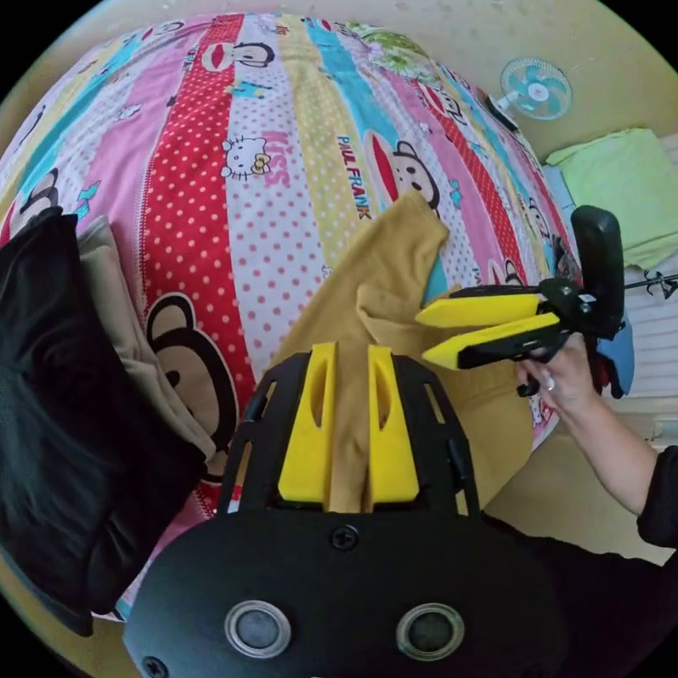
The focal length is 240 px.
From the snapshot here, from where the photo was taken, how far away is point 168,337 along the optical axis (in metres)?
0.205

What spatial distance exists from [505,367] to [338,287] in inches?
11.85

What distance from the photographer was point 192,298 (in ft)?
0.699

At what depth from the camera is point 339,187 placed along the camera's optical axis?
291mm

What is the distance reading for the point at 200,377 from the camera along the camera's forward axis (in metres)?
0.211

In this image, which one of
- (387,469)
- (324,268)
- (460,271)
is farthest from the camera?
(460,271)

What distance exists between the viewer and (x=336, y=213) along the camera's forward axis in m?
0.284

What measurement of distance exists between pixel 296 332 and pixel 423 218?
271 millimetres

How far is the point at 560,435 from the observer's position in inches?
48.69

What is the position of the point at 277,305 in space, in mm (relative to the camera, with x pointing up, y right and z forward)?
(34, -63, 240)

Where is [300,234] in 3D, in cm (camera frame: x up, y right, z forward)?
(11.9, -4.5, 26.0)

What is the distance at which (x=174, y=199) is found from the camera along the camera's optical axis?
21.0 centimetres

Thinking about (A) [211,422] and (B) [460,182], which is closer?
(A) [211,422]

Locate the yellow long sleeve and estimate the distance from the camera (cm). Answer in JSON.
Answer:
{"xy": [373, 292], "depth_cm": 27.6}

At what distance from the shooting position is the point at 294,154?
26.9 cm

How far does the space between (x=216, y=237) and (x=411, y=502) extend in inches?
10.78

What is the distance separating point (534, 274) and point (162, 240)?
761 mm

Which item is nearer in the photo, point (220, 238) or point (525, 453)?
point (220, 238)

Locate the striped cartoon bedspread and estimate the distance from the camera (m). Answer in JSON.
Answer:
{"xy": [224, 156], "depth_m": 0.236}
